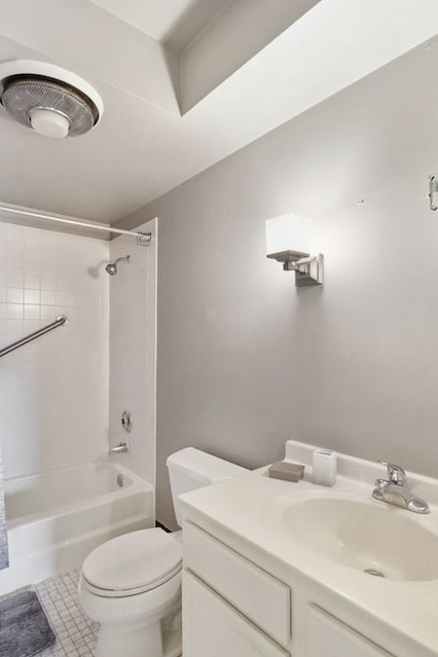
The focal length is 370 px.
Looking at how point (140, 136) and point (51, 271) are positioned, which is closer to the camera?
point (140, 136)

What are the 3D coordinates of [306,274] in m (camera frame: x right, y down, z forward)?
(0.32, -0.20, 1.32)

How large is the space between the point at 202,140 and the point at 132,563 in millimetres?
1803

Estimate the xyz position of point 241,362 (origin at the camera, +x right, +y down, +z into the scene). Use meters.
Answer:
(0.10, 0.15, 1.65)

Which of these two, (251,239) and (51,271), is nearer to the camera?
(251,239)

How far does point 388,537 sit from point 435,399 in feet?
1.29

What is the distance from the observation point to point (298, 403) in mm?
1404

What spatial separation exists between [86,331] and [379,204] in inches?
88.9

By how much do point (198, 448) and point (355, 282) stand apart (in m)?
1.15

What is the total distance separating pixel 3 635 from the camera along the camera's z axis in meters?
1.62

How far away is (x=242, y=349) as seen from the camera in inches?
64.9

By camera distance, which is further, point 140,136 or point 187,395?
point 187,395

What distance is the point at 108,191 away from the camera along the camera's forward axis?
2170mm

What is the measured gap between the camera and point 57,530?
6.66 ft

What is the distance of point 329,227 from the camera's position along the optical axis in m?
1.30

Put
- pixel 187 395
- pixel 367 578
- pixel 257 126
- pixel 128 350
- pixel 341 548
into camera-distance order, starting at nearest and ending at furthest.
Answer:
pixel 367 578
pixel 341 548
pixel 257 126
pixel 187 395
pixel 128 350

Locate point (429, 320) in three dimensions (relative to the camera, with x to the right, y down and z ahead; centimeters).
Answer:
(60, -3, 105)

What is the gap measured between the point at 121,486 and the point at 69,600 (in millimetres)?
732

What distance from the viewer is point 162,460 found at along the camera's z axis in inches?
86.6

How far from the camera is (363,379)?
121 cm

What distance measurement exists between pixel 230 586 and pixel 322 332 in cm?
81

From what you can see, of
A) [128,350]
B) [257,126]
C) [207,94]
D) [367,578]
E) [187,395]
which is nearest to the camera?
[367,578]

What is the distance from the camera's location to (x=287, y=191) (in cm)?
146
